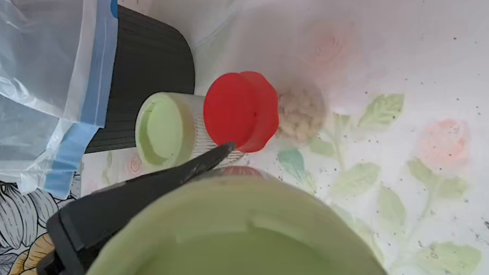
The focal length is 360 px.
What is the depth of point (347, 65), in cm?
39.1
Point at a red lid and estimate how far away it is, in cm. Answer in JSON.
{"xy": [242, 118], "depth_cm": 31.7}
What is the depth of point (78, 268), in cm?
15.3
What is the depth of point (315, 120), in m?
0.41
